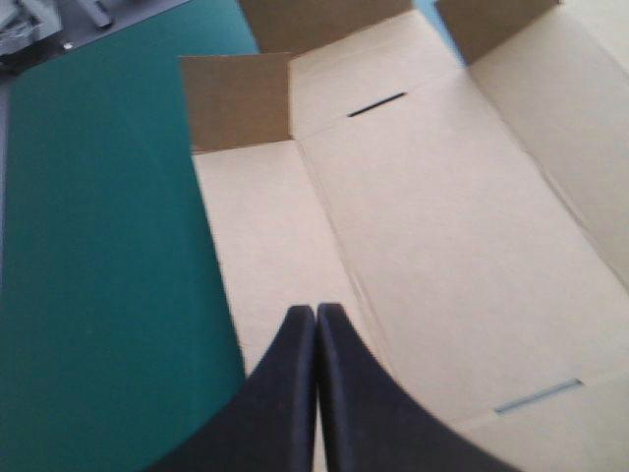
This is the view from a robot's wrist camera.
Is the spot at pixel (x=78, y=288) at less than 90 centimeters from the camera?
yes
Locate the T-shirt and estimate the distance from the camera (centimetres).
I don't see the T-shirt anywhere in the frame.
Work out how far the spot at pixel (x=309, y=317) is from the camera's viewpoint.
10.8 centimeters
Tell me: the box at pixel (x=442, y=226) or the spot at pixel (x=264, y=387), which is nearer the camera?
the spot at pixel (x=264, y=387)
